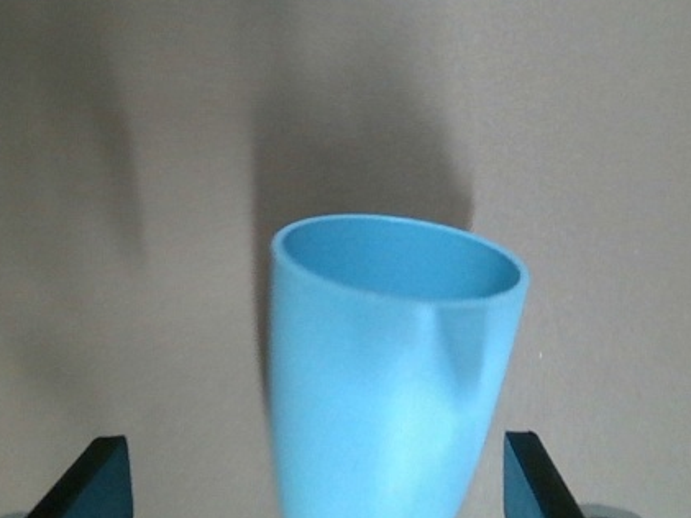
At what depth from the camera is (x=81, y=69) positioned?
21.0cm

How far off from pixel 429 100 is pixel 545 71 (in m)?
0.041

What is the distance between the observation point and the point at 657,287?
9.14 inches

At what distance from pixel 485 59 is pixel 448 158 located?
3.6 centimetres

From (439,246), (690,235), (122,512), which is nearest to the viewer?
(122,512)

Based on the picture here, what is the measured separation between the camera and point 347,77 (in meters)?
0.212

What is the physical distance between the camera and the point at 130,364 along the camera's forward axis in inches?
9.24

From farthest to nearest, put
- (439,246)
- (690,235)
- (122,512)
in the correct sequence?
1. (690,235)
2. (439,246)
3. (122,512)

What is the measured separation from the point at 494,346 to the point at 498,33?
108 millimetres

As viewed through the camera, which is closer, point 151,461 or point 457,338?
point 457,338

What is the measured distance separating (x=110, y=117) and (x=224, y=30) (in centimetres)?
4.9

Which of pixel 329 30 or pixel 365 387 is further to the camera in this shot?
pixel 329 30

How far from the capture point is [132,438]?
0.237 meters

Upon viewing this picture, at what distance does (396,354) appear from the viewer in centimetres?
15.4

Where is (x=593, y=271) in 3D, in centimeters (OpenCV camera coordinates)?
(9.0, 0.4, 23.0)

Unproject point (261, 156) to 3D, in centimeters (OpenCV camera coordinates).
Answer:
(-2.9, -3.5, 21.8)

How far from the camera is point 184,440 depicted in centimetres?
24.1

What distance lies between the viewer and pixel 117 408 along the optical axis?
237 millimetres

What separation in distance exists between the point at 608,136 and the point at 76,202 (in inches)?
7.33

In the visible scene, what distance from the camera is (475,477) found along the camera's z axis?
0.243m

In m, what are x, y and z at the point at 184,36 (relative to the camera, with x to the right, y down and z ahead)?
(-0.053, -0.074, 0.207)

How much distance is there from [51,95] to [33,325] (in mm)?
81

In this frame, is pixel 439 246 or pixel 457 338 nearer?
pixel 457 338
